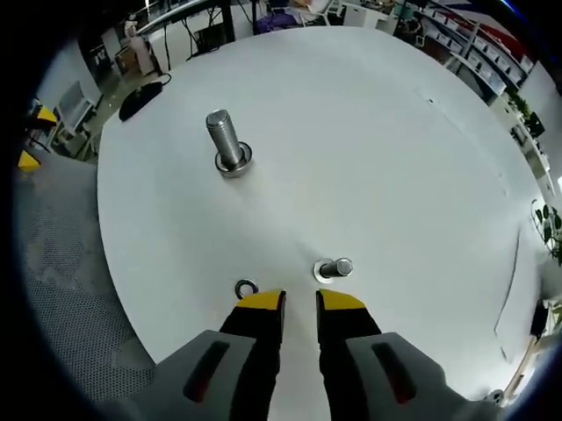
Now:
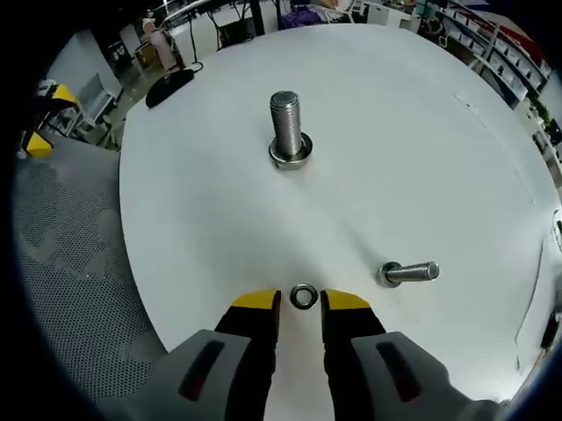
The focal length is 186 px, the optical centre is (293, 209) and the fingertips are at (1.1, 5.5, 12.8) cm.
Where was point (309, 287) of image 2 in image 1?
[252, 282]
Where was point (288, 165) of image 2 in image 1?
[232, 173]
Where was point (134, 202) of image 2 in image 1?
[112, 211]
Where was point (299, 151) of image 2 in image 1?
[240, 160]
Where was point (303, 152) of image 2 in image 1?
[243, 160]
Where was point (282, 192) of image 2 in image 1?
[228, 198]
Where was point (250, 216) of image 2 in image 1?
[201, 221]
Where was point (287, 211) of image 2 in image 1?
[231, 215]
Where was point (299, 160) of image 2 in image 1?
[240, 168]
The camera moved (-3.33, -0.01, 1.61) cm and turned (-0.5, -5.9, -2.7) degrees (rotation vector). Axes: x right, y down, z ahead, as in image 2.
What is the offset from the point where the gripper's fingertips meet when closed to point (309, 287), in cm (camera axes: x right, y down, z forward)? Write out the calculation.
Same point in image 1: (252, 282)
Lens distortion: too large to triangulate
Depth ≈ 12.4 cm
Right of the camera ≈ 1.2 cm
Down from the camera ≈ 5.5 cm
Offset = (right, down, depth) − fingertips = (1.2, 5.5, 12.4) − (1.1, 5.5, 12.8) = (0.1, 0.0, -0.4) cm
Between the fingers? yes
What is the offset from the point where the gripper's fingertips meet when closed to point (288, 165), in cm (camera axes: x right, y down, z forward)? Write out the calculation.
Same point in image 1: (232, 173)
Lens distortion: too large to triangulate
Depth ≈ 15.1 cm
Right of the camera = (x − centre x) × depth / focal length = (288 − 293) × 15.1 / 186 = -0.4 cm
Down from the camera = (y − centre y) × depth / focal length = (165 − 209) × 15.1 / 186 = -3.6 cm
Offset = (right, down, depth) − fingertips = (-0.4, -3.6, 15.1) − (1.1, 5.5, 12.8) = (-1.5, -9.1, 2.3) cm
Between the fingers? no
